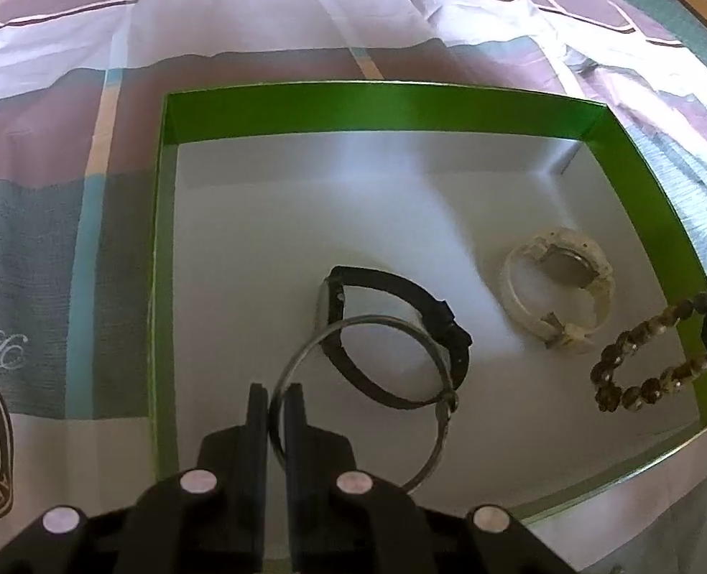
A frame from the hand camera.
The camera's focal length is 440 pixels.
Work out how far the spot at (528,303) is from the camera's viewpoint.
Options: 39.3 centimetres | 9.4 centimetres | 15.2 centimetres | 24.4 centimetres
24.4 centimetres

Pick the nearer of the spot at (122,31) and the spot at (351,361).
Options: the spot at (351,361) | the spot at (122,31)
the spot at (351,361)

How far is the spot at (270,127) from the spot at (116,539)?
Options: 20.3 centimetres | 35.8 centimetres
20.3 centimetres

